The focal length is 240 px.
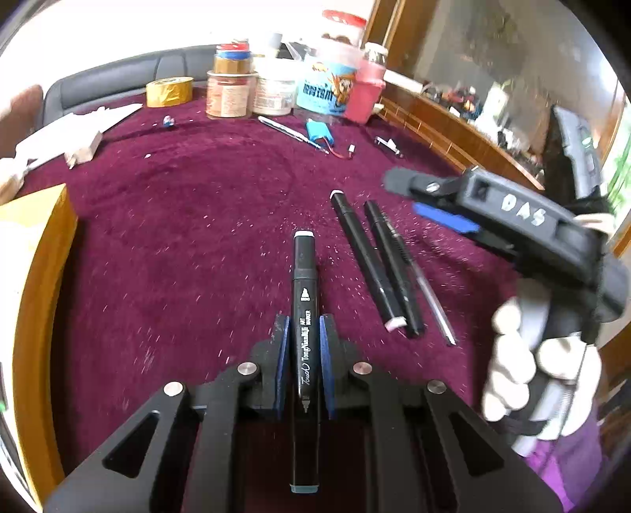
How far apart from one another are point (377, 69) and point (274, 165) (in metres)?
0.325

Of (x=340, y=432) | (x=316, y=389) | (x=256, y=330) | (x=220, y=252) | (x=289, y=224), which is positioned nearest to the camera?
(x=316, y=389)

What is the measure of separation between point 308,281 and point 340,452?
103 millimetres

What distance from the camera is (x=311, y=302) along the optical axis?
0.407 feet

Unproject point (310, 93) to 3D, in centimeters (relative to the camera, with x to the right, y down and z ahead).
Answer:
(1.3, -29.1, 35.4)

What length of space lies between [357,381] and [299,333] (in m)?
0.044

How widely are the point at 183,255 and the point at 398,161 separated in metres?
0.363

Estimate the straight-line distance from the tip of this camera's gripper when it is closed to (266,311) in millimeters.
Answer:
36

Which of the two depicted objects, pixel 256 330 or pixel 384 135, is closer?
pixel 256 330

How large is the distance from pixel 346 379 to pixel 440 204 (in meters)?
0.115

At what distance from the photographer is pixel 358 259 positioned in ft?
0.642

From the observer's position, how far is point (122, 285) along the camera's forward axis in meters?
0.139

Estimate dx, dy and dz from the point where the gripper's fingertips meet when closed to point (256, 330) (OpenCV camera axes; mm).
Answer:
(-29, 9, 16)

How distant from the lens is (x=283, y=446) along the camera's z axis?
4.08 inches

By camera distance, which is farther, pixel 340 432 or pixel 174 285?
pixel 174 285

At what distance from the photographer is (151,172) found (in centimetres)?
22.3

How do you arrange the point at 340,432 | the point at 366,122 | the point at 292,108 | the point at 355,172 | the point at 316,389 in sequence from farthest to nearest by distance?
the point at 366,122, the point at 292,108, the point at 355,172, the point at 340,432, the point at 316,389

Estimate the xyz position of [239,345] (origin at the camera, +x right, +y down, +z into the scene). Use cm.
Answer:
(-3.8, 5.1, 13.7)

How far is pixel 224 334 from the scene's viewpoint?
0.457 ft

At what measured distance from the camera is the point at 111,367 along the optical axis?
0.103m

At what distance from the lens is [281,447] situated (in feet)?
0.339

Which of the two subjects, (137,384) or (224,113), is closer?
(137,384)

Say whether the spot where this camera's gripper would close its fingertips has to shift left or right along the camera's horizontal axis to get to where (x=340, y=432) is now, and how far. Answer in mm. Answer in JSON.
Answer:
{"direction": "right", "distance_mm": 21}

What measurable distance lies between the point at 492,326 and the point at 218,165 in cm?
34.6

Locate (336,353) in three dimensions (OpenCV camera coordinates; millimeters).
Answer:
(12, 34, 84)

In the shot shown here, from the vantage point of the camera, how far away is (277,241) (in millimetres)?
198

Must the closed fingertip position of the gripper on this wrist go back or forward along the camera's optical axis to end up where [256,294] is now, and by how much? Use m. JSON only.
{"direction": "forward", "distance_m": 0.032}
